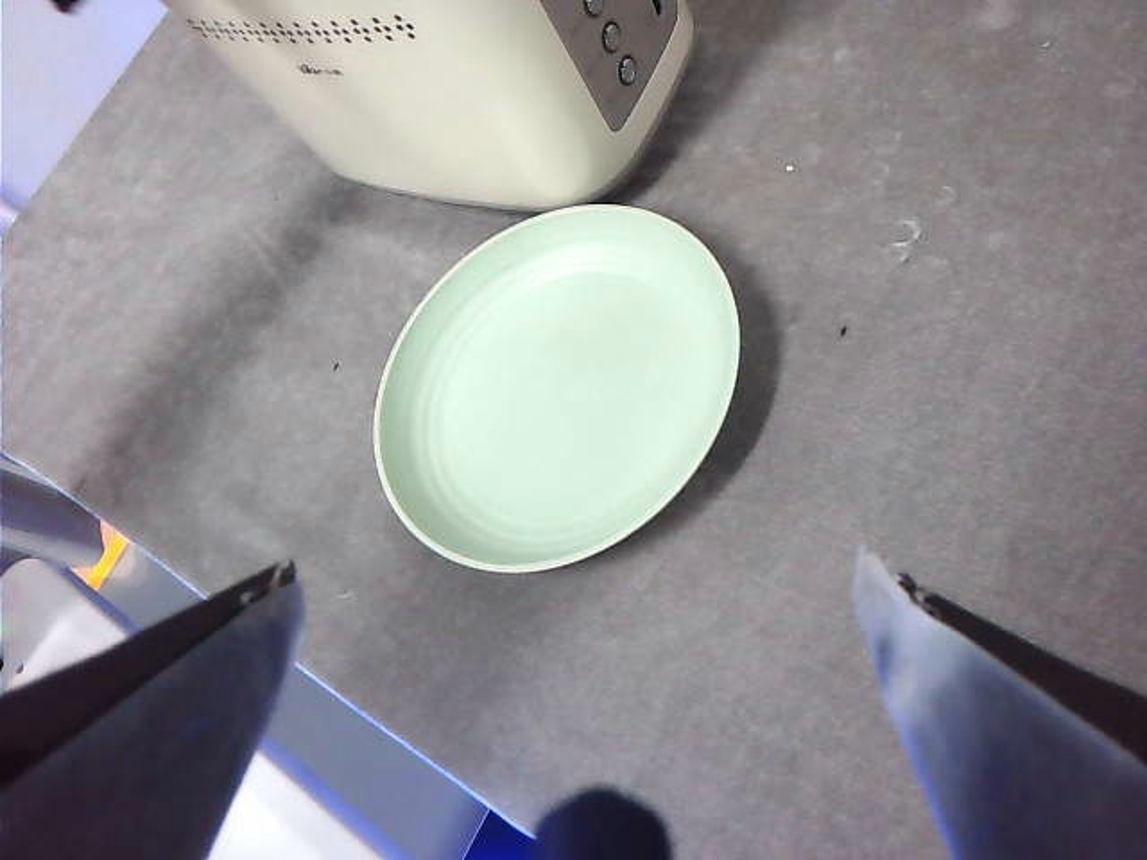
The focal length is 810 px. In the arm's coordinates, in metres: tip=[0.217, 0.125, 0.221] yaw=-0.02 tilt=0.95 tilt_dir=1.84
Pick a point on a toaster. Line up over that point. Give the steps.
Toaster: at (488, 103)
Where the gripper would land: (793, 761)
Gap right in the picture ≈ -0.089 m
Gap up in the picture ≈ 0.276 m
Picture right, in the arm's axes = (cos(yaw), sin(yaw)) = (cos(-0.02), sin(-0.02)) = (1.000, -0.020)
Picture up, in the arm's axes = (-sin(yaw), cos(yaw)) = (0.020, 1.000)
Move = gap right × picture right + gap up × picture up = -0.089 × (1.000, -0.020) + 0.276 × (0.020, 1.000) = (-0.083, 0.278) m
New position = tip + move = (0.217, 0.125) + (-0.083, 0.278) = (0.134, 0.403) m
Length of the move = √((-0.083)² + 0.278²) = 0.290 m
Lined up already (within 0.02 m)? 0.290 ≥ 0.02, so no
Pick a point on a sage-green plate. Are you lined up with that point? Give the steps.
Sage-green plate: at (556, 393)
Where the gripper would land: (793, 761)
Gap right in the picture ≈ -0.097 m
Gap up in the picture ≈ 0.179 m
Picture right, in the arm's axes = (cos(yaw), sin(yaw)) = (cos(-0.02), sin(-0.02)) = (1.000, -0.020)
Picture up, in the arm's axes = (-sin(yaw), cos(yaw)) = (0.020, 1.000)
Move = gap right × picture right + gap up × picture up = -0.097 × (1.000, -0.020) + 0.179 × (0.020, 1.000) = (-0.093, 0.181) m
New position = tip + move = (0.217, 0.125) + (-0.093, 0.181) = (0.124, 0.306) m
Length of the move = √((-0.093)² + 0.181²) = 0.203 m
Lined up (within 0.02 m)? 0.203 ≥ 0.02, so no
